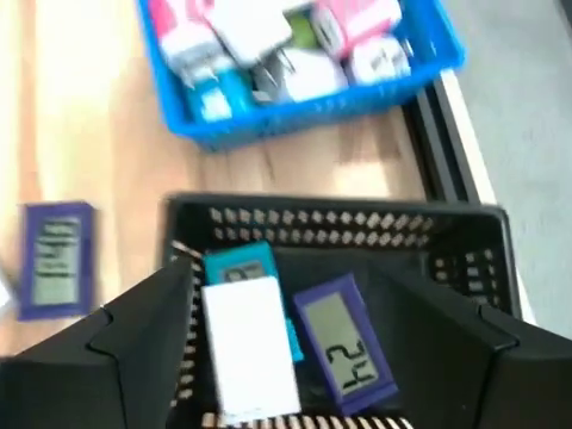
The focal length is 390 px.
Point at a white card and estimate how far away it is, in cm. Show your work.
Position in the image: (256, 383)
Opposite edges: (212, 356), (287, 344)
Apparent size = sqrt((287 - 212)^2 + (356 - 344)^2) = 76 px
Real size: about 3.4 cm
Depth = focal length * real size / apparent size = 390 * 3.4 / 76 = 17.4 cm
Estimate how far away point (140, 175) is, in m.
0.232
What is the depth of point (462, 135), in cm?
22.2
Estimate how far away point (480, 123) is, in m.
1.147
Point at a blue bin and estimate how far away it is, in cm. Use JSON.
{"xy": [426, 29], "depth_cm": 20.3}
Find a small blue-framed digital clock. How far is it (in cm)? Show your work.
Position in the image: (57, 252)
Opposite edges: (56, 203), (56, 317)
Apparent size = 317 - 203 = 114 px
Real size: about 6.1 cm
Depth = focal length * real size / apparent size = 390 * 6.1 / 114 = 20.9 cm
